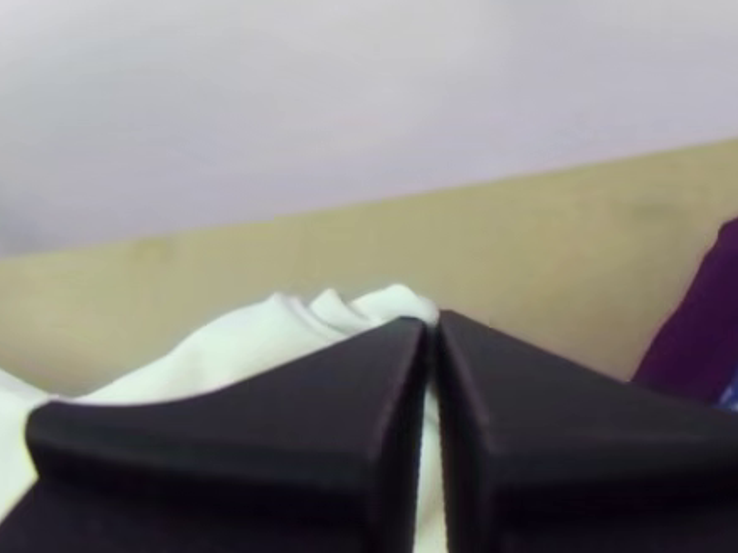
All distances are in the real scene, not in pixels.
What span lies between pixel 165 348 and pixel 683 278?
0.271 metres

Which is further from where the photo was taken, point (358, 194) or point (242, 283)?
point (358, 194)

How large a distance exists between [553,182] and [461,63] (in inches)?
5.05

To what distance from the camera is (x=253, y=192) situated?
1.622 feet

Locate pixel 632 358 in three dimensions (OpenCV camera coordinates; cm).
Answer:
(10.7, 3.7, 22.1)

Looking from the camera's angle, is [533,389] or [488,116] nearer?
[533,389]

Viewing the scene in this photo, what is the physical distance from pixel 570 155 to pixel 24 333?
43.7cm

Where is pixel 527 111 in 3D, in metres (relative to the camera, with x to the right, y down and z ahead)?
(0.113, -0.117, 0.391)

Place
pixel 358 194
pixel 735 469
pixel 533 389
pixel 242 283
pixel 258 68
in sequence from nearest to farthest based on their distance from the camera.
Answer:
pixel 735 469, pixel 533 389, pixel 242 283, pixel 258 68, pixel 358 194

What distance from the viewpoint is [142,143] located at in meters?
0.464

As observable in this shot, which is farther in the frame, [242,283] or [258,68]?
[258,68]

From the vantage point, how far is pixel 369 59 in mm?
374

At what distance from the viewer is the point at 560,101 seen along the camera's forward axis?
38.1cm

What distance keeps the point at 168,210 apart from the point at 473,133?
29.6cm

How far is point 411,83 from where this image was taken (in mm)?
385

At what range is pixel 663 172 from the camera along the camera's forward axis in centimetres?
26.4

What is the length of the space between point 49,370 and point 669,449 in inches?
15.21

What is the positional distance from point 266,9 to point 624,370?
306 millimetres

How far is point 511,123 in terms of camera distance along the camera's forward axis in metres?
0.402

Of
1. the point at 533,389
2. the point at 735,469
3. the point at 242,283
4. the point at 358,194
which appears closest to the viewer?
the point at 735,469

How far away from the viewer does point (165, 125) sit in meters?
0.443

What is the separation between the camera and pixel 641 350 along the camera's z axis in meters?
0.220

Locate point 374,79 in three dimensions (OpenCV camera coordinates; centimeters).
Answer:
(0.2, -13.6, 38.6)
